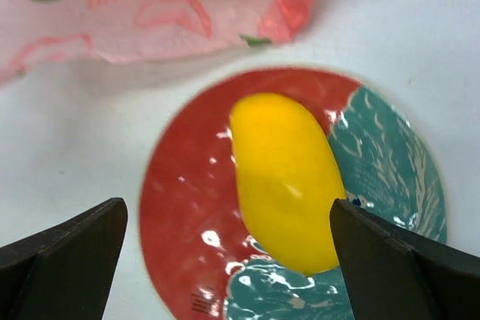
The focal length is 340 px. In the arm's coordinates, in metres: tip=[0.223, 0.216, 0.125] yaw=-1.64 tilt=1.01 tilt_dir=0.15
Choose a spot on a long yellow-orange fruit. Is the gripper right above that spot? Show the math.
Long yellow-orange fruit: at (287, 181)
Spot straight below the gripper: (255, 199)
Gap right in the image ~ 0.020 m
Gap up in the image ~ 0.009 m
Image right, in the arm's axes = (cos(yaw), sin(yaw)) = (cos(-1.64), sin(-1.64)) = (-0.069, -0.998)
Image up, in the arm's axes = (-sin(yaw), cos(yaw)) = (0.998, -0.069)
Move = gap right * image right + gap up * image up = 0.020 * (-0.069, -0.998) + 0.009 * (0.998, -0.069) = (0.008, -0.021) m
Target = tip + move = (0.223, 0.216) + (0.008, -0.021) = (0.231, 0.195) m
Distance to move = sqrt(0.008**2 + (-0.021)**2) = 0.022 m
Lined up (within 0.02 m)? 0.022 >= 0.02, so no
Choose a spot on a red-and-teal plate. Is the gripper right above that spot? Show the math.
Red-and-teal plate: at (188, 211)
Spot straight below the gripper: (255, 199)
Gap right in the image ~ -0.061 m
Gap up in the image ~ -0.011 m
Image right, in the arm's axes = (cos(yaw), sin(yaw)) = (cos(-1.64), sin(-1.64)) = (-0.069, -0.998)
Image up, in the arm's axes = (-sin(yaw), cos(yaw)) = (0.998, -0.069)
Move = gap right * image right + gap up * image up = -0.061 * (-0.069, -0.998) + (-0.011) * (0.998, -0.069) = (-0.007, 0.062) m
Target = tip + move = (0.223, 0.216) + (-0.007, 0.062) = (0.216, 0.278) m
Distance to move = sqrt((-0.007)**2 + 0.062**2) = 0.062 m
Lined up (within 0.02 m)? 0.062 >= 0.02, so no
